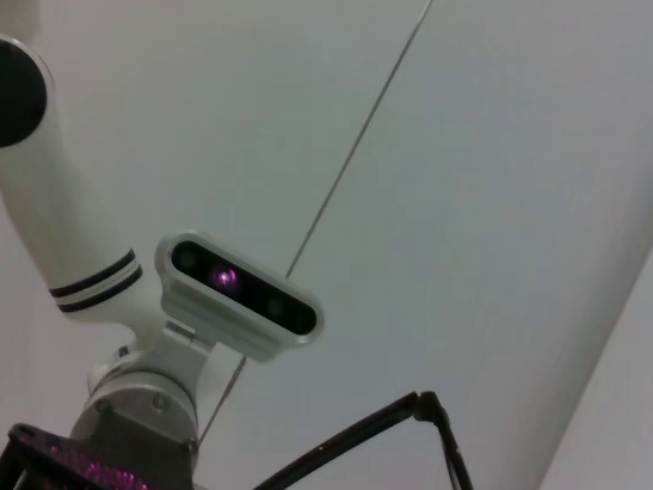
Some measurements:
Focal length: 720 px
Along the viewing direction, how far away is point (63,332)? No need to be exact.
It's about 756 millimetres away.
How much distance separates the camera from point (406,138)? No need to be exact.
Looks like 750 millimetres.
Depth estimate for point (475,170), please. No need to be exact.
Approximately 766 millimetres.
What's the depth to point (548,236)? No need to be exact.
Approximately 797 millimetres.
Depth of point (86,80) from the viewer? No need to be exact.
Estimated at 699 millimetres.
